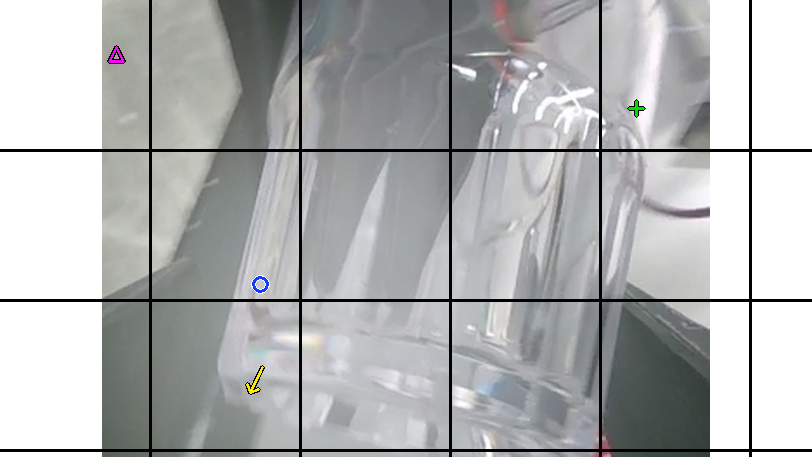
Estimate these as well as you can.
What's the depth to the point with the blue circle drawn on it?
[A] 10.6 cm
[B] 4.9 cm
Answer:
A
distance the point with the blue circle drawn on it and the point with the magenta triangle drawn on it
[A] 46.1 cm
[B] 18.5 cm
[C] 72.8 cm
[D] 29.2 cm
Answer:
A
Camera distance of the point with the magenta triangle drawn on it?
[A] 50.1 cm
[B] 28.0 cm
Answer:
A
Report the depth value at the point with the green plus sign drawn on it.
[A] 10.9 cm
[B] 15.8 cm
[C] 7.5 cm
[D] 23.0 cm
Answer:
A
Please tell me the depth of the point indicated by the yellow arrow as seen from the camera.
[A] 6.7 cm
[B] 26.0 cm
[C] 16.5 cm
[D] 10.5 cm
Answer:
D
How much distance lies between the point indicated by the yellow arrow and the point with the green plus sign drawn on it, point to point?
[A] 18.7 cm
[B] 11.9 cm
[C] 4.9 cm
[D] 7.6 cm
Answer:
D
